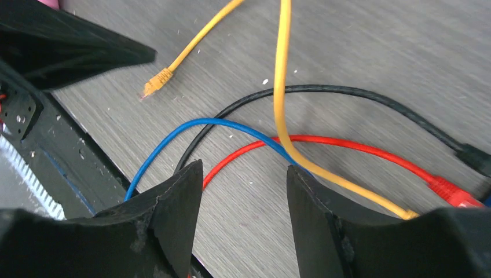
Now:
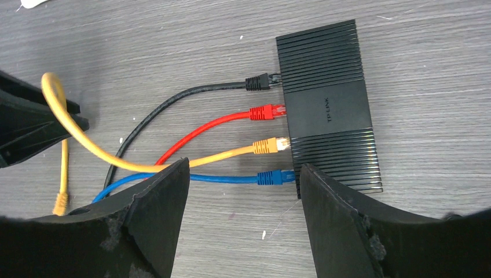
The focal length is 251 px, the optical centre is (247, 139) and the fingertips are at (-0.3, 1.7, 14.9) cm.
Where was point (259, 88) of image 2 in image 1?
[472, 167]
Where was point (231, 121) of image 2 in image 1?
[403, 168]
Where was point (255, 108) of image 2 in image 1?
[445, 180]
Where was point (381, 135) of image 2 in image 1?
out of view
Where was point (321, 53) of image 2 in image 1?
out of view
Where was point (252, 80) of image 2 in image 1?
[475, 154]
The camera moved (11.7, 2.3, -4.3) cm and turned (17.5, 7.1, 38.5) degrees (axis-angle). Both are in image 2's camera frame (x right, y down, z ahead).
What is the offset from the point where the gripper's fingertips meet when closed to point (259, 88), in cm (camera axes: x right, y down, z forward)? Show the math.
Same point in image 1: (472, 167)
Lens distortion: small
Corrected for the turn = (472, 167) rotated by (-17.5, -7.1, -38.5) degrees = (417, 109)
Parallax in x = 417 - 259 = 158 px
Pixels from centre = 417 - 247 = 170 px
Depth = (focal length · move right - pixels from centre · move ahead) / parallax = (251 · 11.7 - 170 · (-4.3)) / 158 = (2936.7 - (-731)) / 158 = 3667.7 / 158 = 23.2 cm
Right of the camera = (x - centre x) · depth / focal length = (259 - 247) · 23.2 / 251 = 1.1 cm
Down from the camera = (y - centre y) · depth / focal length = (88 - 139) · 23.2 / 251 = -4.7 cm
Offset = (right, down, depth) - fingertips = (1.1, -4.7, 23.2) - (-0.3, 1.7, 14.9) = (1.4, -6.4, 8.3) cm
Between the fingers? no
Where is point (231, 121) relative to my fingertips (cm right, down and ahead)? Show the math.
Same point in image 1: (403, 168)
Lens distortion: small
Corrected for the turn = (403, 168) rotated by (-17.5, -7.1, -38.5) degrees = (376, 147)
Parallax in x = 376 - 231 = 145 px
Pixels from centre = 376 - 247 = 129 px
Depth = (focal length · move right - pixels from centre · move ahead) / parallax = (251 · 11.7 - 129 · (-4.3)) / 145 = (2936.7 - (-554.7)) / 145 = 3491.4 / 145 = 24.1 cm
Right of the camera = (x - centre x) · depth / focal length = (231 - 247) · 24.1 / 251 = -1.5 cm
Down from the camera = (y - centre y) · depth / focal length = (121 - 139) · 24.1 / 251 = -1.7 cm
Offset = (right, down, depth) - fingertips = (-1.5, -1.7, 24.1) - (-0.3, 1.7, 14.9) = (-1.2, -3.4, 9.2) cm
Between the fingers? no
